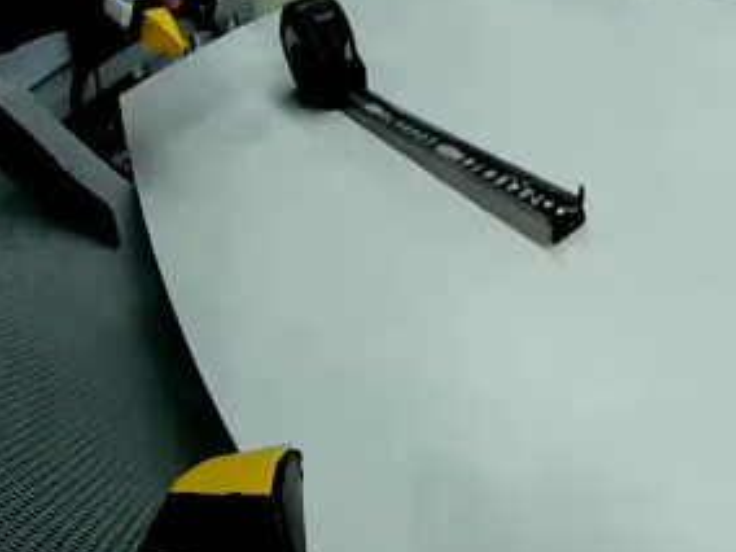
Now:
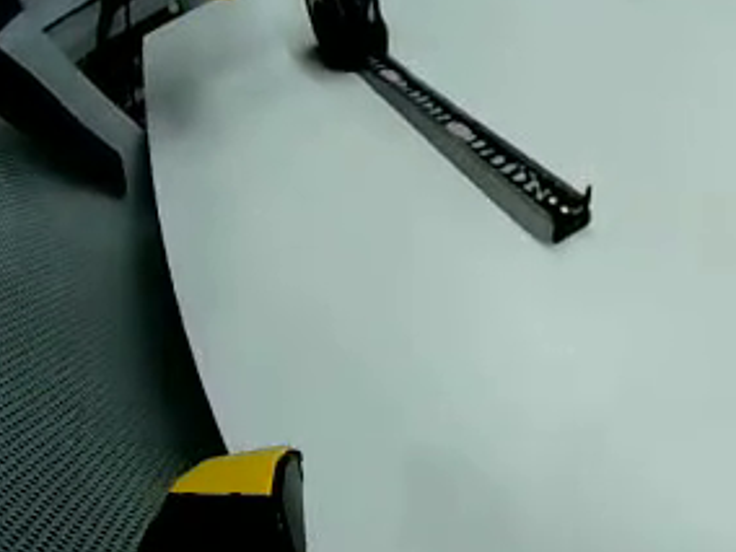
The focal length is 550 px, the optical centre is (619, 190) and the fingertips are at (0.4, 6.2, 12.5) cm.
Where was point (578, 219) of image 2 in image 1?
[573, 219]
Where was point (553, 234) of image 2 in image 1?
[551, 236]
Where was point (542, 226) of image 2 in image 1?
[540, 229]
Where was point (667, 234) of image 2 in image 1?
[658, 228]
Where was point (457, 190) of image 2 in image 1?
[450, 206]
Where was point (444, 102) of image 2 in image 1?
[430, 127]
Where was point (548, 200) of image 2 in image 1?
[543, 205]
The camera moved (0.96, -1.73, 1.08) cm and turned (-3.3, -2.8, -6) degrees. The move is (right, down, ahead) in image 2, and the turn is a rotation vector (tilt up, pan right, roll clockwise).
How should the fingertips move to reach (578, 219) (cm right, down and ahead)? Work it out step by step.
In image 1: (573, 219)
Lens distortion: small
With the camera's turn undone = (573, 219) rotated by (3.3, 2.8, 6) degrees = (599, 184)
Disparity in y = 184 - 219 = -35 px
Pixels from centre = 184 - 190 = -6 px
Depth = (focal length * move down - pixels from centre * move ahead) / disparity = (550 * (-1.73) - (-6) * 1.08) / (-35) = (-951.5 - (-6.48)) / (-35) = -945.02 / (-35) = 27.0 cm
Right of the camera = (x - centre x) * depth / focal length = (578 - 619) * 27.0 / 550 = -2.0 cm
Down from the camera = (y - centre y) * depth / focal length = (219 - 190) * 27.0 / 550 = 1.4 cm
Offset = (right, down, depth) - fingertips = (-2.0, 1.4, 27.0) - (0.4, 6.2, 12.5) = (-2.4, -4.8, 14.5) cm
Would the fingertips close on that exact spot? no
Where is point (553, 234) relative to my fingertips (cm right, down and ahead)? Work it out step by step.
In image 1: (551, 236)
Lens distortion: small
With the camera's turn undone = (551, 236) rotated by (3.3, 2.8, 6) degrees = (576, 198)
Disparity in y = 198 - 234 = -36 px
Pixels from centre = 198 - 190 = 8 px
Depth = (focal length * move down - pixels from centre * move ahead) / disparity = (550 * (-1.73) - 8 * 1.08) / (-36) = (-951.5 - 8.64) / (-36) = -960.14 / (-36) = 26.7 cm
Right of the camera = (x - centre x) * depth / focal length = (553 - 619) * 26.7 / 550 = -3.2 cm
Down from the camera = (y - centre y) * depth / focal length = (234 - 190) * 26.7 / 550 = 2.1 cm
Offset = (right, down, depth) - fingertips = (-3.2, 2.1, 26.7) - (0.4, 6.2, 12.5) = (-3.6, -4.1, 14.2) cm
Would the fingertips close on that exact spot? no
